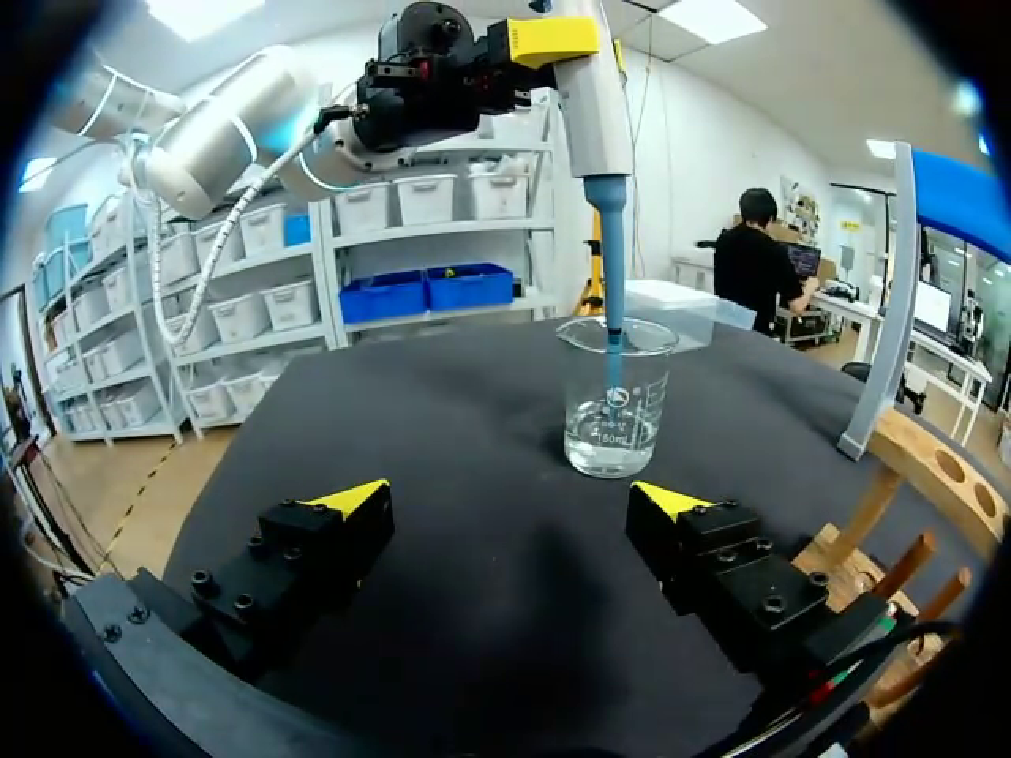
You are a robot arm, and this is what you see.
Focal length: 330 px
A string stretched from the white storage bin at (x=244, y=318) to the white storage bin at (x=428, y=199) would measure 112 cm.
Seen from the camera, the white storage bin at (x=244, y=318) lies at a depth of 128 cm.
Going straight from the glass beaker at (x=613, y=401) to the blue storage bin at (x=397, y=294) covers 145 cm.
